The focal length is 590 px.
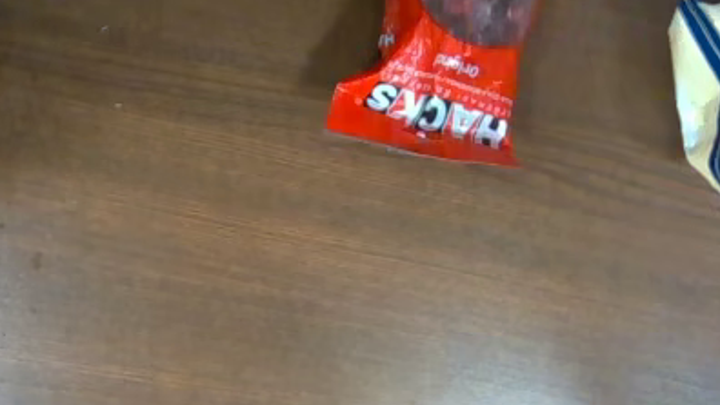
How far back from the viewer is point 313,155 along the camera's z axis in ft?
1.229

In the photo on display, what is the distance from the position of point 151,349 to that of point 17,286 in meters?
0.093

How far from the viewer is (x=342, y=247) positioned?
380 millimetres

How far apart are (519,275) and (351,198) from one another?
4.84 inches

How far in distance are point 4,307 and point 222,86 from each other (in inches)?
7.71

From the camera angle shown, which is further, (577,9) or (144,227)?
(577,9)

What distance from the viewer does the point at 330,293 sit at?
1.246 ft

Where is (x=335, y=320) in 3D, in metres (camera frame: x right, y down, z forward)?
(-0.017, 0.077, 0.381)

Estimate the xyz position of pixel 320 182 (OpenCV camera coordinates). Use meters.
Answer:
(-0.026, -0.012, 0.376)

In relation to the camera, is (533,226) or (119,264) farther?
(533,226)

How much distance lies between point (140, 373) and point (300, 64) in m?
0.221

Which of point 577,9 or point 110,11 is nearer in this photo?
point 110,11

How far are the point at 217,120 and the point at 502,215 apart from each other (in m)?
0.193

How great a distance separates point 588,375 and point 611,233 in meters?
0.098

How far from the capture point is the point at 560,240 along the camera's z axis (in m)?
0.403

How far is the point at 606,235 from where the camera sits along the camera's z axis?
408mm

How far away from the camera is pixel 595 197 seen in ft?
1.331

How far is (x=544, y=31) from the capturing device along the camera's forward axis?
15.55 inches

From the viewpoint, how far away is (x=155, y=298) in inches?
14.24

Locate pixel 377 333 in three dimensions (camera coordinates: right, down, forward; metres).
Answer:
(0.011, 0.086, 0.386)

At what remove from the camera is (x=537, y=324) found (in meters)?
0.404
